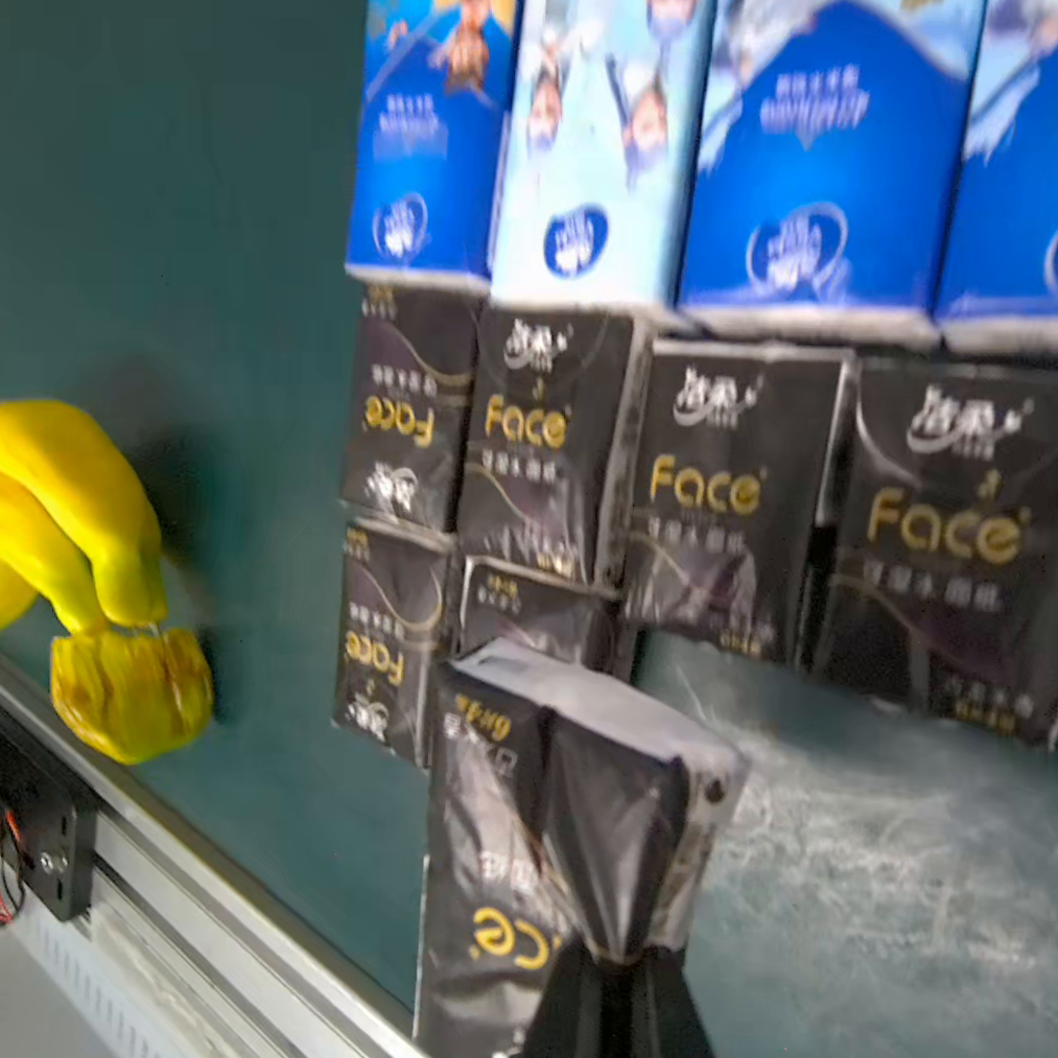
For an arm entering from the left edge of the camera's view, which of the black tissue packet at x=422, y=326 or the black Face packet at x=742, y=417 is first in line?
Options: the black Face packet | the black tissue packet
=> the black tissue packet
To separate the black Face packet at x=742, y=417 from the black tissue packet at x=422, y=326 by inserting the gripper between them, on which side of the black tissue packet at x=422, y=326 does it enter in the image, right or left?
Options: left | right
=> right
